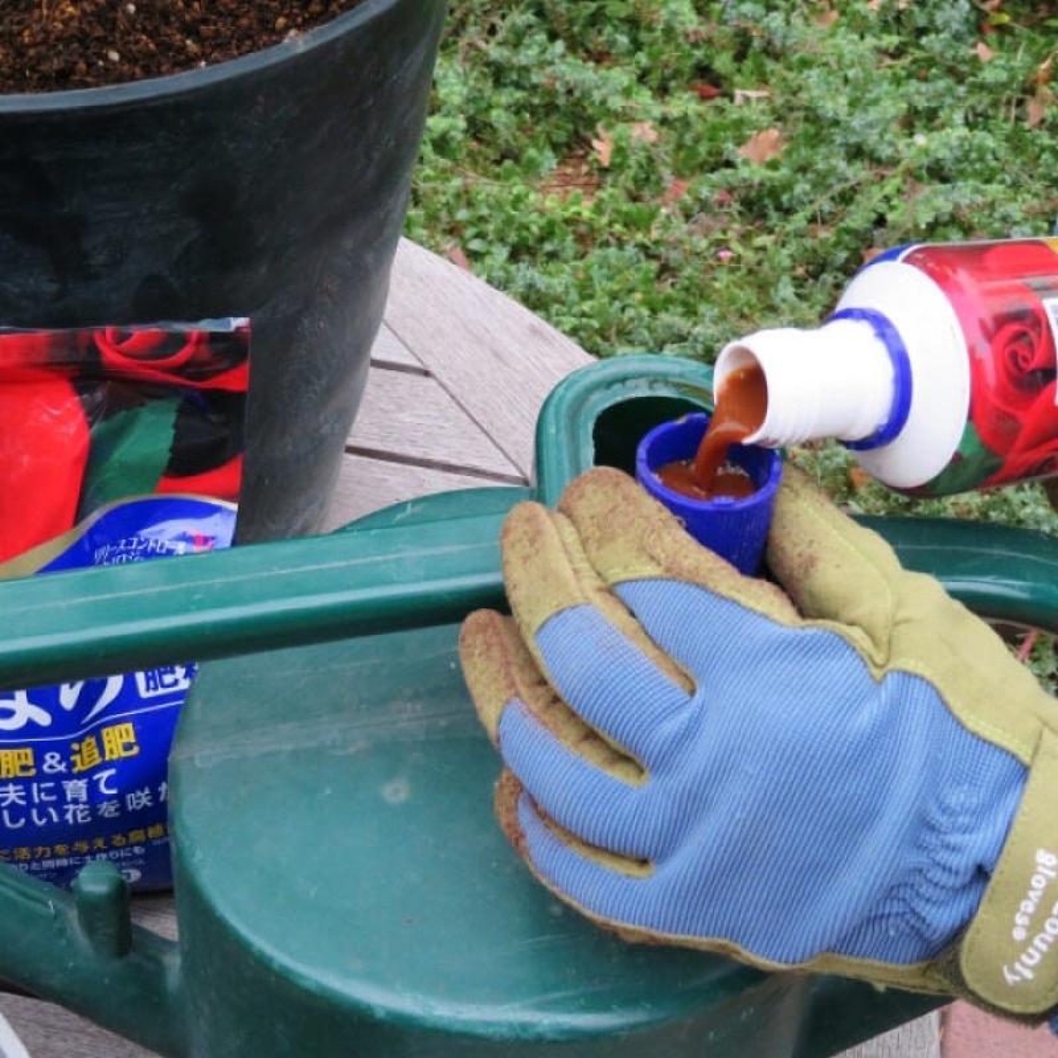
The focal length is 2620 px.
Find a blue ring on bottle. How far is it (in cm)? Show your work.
Pixel: (898, 376)
Opposite edges: (876, 310), (892, 439)
Size in pixels = √((892 − 876)² + (439 − 310)²) = 130 px
Actual size ≈ 3.6 cm
Distance from the camera = focal length × actual size / size in pixels = 2620 × 3.6 / 130 = 72.6 cm
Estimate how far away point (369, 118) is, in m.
0.87
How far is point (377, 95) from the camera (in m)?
0.87
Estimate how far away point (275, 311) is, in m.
0.90
